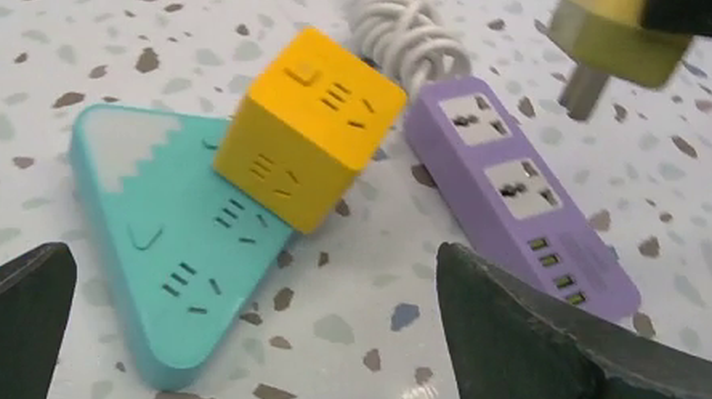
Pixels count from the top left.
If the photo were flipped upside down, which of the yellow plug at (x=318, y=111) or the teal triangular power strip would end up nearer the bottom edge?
the yellow plug
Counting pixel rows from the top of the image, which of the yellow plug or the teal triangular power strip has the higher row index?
the teal triangular power strip
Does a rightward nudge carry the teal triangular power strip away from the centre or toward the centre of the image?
toward the centre
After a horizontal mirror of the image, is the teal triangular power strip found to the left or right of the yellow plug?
right
